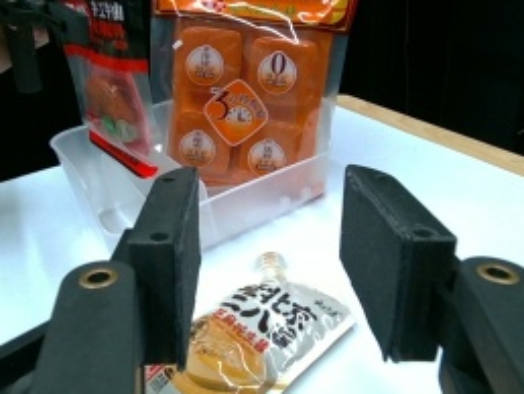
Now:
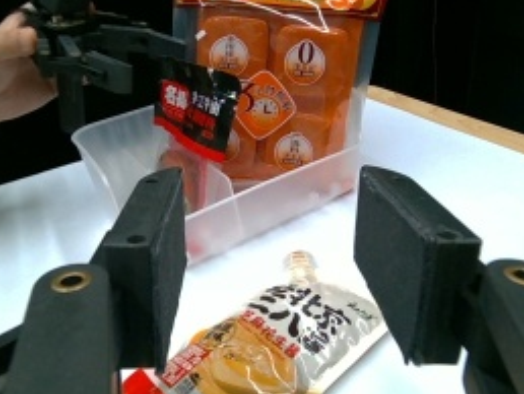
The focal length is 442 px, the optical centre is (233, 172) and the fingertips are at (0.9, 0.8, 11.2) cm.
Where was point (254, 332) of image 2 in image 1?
[226, 328]
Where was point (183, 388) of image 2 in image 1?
[158, 383]
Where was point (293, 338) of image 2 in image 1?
[263, 333]
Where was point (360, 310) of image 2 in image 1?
[325, 307]
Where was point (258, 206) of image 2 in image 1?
[232, 209]
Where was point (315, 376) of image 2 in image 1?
[283, 369]
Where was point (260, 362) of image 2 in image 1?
[232, 356]
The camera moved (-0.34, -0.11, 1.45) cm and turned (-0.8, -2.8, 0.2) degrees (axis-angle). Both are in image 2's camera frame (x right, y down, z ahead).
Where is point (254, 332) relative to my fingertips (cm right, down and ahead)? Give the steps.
In image 1: (226, 328)
Lens distortion: small, but the shift is too small to rely on once the turn is undone
Estimated depth ~ 26.5 cm
Right of the camera = (x - centre x) * depth / focal length = (254 - 233) * 26.5 / 442 = 1.3 cm
Down from the camera = (y - centre y) * depth / focal length = (332 - 172) * 26.5 / 442 = 9.6 cm
Offset = (right, down, depth) - fingertips = (1.3, 9.6, 26.5) - (0.9, 0.8, 11.2) = (0.4, 8.8, 15.3) cm
If I closed now, would that point be between the fingertips? no
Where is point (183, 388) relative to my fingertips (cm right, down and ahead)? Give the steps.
In image 1: (158, 383)
Lens distortion: small
With the camera's turn undone = (158, 383) rotated by (0.8, 2.8, -0.2) degrees = (181, 374)
Disparity in y = 374 - 388 = -14 px
Pixels from centre = 374 - 172 = 202 px
Depth = (focal length * move down - pixels from centre * move ahead) / disparity = (442 * (-0.11) - 202 * 1.45) / (-14) = (-48.62 - 292.9) / (-14) = -341.52 / (-14) = 24.4 cm
Right of the camera ~ -2.8 cm
Down from the camera ~ 12.1 cm
Offset = (right, down, depth) - fingertips = (-2.8, 12.1, 24.4) - (0.9, 0.8, 11.2) = (-3.7, 11.3, 13.2) cm
If I closed now, would that point be between the fingertips? no
